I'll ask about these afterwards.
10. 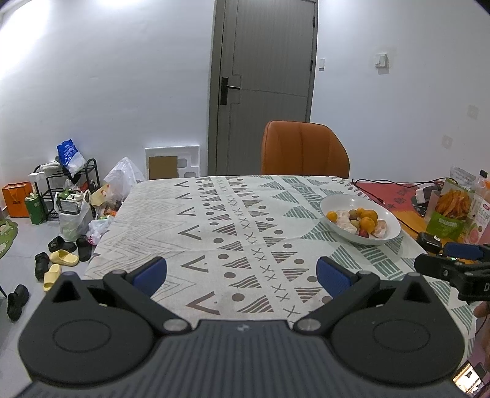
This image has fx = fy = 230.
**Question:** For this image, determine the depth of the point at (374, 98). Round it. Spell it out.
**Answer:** Four feet

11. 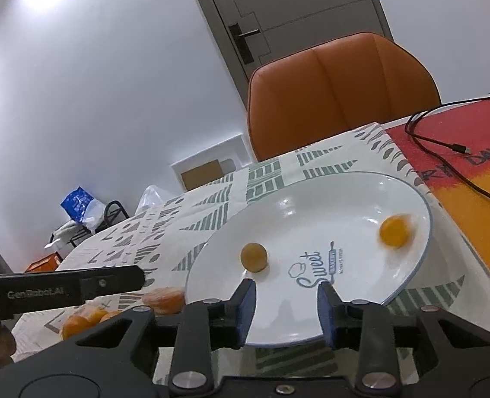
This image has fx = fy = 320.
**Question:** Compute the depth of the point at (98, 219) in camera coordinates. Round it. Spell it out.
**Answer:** Six feet

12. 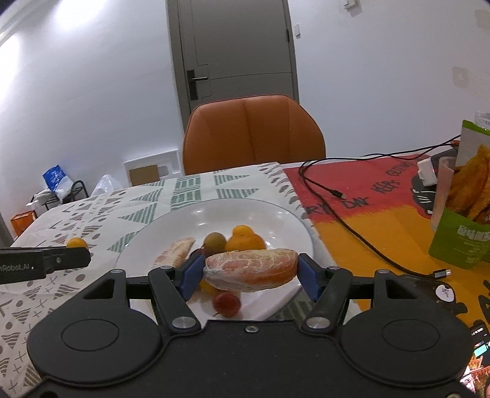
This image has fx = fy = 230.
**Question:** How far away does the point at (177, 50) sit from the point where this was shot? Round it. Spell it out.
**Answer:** Four feet

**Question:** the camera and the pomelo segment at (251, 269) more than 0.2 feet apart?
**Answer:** Yep

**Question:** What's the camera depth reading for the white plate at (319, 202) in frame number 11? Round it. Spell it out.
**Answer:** One foot

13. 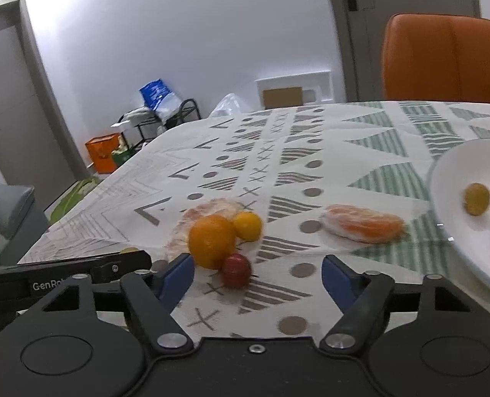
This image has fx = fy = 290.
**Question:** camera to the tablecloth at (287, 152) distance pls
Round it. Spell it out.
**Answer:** One foot

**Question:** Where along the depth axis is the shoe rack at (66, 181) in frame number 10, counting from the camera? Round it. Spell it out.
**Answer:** Five feet

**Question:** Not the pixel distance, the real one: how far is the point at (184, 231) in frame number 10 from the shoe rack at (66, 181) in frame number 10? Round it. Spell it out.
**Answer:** Six feet

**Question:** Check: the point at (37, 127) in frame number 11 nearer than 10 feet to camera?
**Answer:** Yep

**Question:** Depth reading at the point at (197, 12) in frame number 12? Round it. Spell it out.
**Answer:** Four feet

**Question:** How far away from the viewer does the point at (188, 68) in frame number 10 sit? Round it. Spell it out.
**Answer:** Five feet

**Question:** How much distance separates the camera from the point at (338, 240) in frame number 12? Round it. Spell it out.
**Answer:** One foot

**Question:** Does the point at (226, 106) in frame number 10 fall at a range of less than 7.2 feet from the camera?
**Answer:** Yep

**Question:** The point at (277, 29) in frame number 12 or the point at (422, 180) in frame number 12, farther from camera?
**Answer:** The point at (277, 29) in frame number 12

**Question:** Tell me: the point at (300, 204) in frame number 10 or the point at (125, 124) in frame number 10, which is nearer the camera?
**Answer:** The point at (300, 204) in frame number 10

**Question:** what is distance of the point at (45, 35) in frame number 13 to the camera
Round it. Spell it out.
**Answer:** Six feet

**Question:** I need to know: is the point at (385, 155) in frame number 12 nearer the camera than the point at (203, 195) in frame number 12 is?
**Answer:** Nope

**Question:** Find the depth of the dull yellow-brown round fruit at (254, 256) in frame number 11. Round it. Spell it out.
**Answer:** One foot

